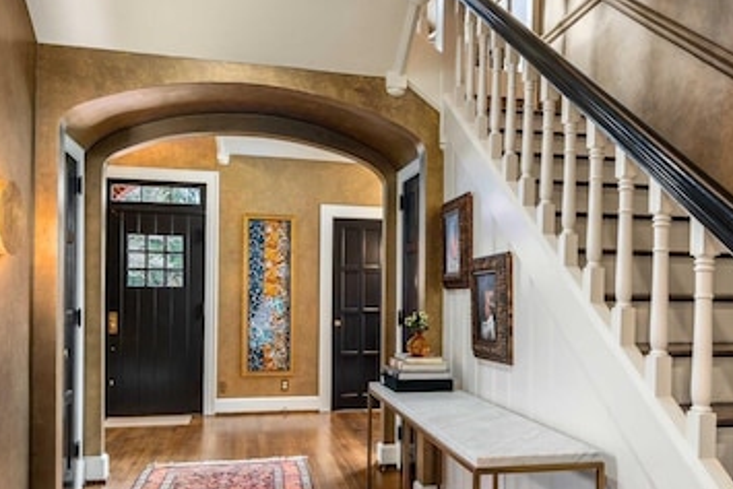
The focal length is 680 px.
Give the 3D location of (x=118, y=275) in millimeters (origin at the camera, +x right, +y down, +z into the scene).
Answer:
(-2398, 325, 6831)

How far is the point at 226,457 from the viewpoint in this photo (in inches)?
201

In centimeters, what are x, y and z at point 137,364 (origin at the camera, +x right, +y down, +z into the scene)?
(-223, 119, 677)

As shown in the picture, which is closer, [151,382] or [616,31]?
[616,31]

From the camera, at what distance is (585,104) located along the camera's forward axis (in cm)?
208

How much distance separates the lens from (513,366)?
2841mm

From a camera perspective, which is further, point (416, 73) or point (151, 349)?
point (151, 349)

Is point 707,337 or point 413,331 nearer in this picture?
point 707,337

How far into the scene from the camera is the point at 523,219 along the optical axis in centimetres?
254

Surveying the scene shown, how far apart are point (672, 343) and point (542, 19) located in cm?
304

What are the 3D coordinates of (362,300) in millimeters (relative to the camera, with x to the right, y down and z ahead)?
(-28, 611, 7238)

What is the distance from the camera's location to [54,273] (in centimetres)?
345

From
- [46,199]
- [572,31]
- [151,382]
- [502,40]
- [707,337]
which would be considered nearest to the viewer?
[707,337]

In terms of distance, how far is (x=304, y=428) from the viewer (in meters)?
6.19

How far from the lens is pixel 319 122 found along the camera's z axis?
441cm

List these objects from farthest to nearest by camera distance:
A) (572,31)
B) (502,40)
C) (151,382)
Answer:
(151,382)
(572,31)
(502,40)

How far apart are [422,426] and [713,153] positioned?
66.7 inches

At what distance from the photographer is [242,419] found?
6617 millimetres

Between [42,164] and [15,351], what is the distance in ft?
3.01

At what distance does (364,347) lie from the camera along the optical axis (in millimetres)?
7181

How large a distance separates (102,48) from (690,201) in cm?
291

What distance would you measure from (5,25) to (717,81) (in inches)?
118

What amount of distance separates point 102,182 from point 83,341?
104cm
